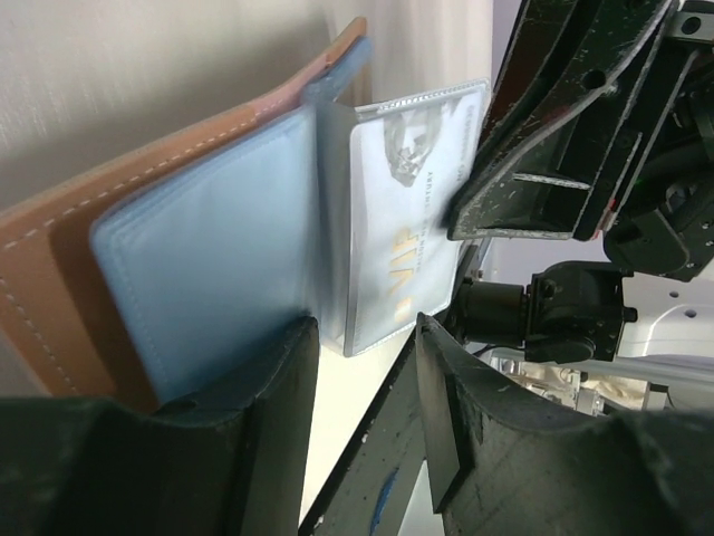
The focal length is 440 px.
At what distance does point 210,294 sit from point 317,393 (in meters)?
0.115

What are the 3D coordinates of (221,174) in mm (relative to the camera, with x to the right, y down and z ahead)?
(-29, -19, 88)

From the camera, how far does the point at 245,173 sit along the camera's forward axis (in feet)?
0.308

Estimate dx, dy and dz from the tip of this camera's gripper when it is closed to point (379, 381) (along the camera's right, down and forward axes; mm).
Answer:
(10, 52, 127)

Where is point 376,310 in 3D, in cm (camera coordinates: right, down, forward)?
(0.5, 1.5, 15.1)

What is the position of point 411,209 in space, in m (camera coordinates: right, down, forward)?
(0.015, -0.018, 0.135)

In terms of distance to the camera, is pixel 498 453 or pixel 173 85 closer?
pixel 498 453

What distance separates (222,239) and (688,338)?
1.288 feet

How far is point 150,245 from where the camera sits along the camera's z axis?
0.078 m

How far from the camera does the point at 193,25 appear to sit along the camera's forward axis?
0.112 m

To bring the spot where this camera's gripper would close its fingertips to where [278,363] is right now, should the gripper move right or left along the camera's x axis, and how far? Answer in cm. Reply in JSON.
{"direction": "left", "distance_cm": 2.0}

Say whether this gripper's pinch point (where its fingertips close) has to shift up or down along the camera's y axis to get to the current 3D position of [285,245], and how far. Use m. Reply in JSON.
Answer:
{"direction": "up", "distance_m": 0.025}

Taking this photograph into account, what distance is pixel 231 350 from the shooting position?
0.104 metres

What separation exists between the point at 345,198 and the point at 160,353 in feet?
0.196

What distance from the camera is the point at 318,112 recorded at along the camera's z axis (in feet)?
0.363

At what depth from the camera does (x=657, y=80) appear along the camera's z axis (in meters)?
0.182

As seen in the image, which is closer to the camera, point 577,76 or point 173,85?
point 173,85

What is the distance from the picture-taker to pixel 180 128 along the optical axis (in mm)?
111

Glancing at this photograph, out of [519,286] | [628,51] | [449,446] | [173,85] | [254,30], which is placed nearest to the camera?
[449,446]

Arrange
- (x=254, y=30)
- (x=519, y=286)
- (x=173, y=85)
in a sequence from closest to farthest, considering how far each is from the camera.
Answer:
(x=173, y=85) < (x=254, y=30) < (x=519, y=286)

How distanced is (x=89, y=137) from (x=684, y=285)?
0.416m

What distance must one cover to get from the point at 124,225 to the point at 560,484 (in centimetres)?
7.3

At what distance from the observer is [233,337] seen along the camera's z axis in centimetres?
10.4

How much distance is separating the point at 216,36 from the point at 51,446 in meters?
0.118

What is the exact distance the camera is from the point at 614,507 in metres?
0.036

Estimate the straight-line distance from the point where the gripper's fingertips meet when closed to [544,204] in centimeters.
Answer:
10.6
